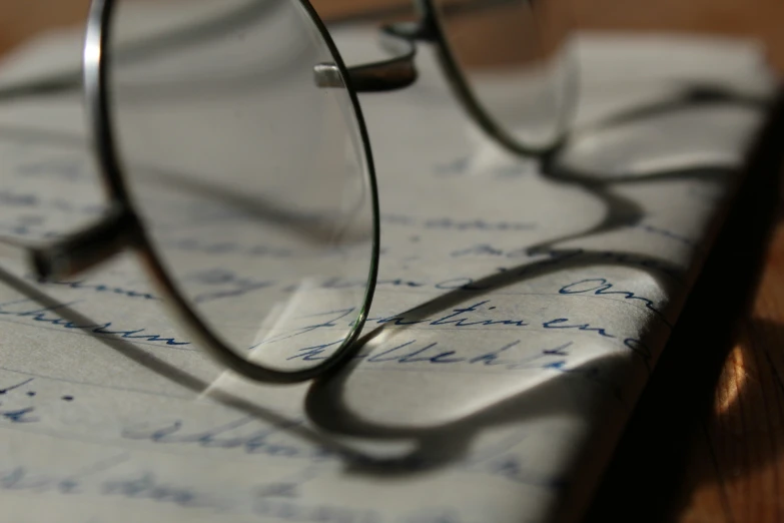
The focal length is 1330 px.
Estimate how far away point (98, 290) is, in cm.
18.9
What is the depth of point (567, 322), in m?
0.166
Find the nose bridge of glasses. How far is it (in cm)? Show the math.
Pixel: (381, 68)
Endpoints: (318, 86), (426, 38)
Apparent span = √((426 − 318)² + (86 − 38)²) = 118 px
True span ≈ 1.6 cm
Distance = focal length × true span ÷ apparent span = 1330 × 1.6 ÷ 118 = 18.0 cm
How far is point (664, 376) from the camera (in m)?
0.166
